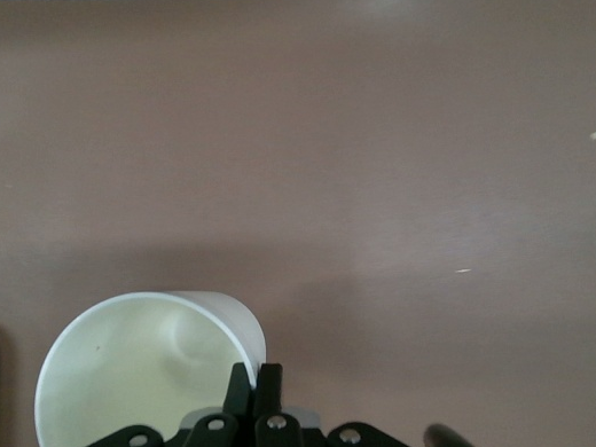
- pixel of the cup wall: (135, 371)
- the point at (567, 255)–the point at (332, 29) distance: 220 mm
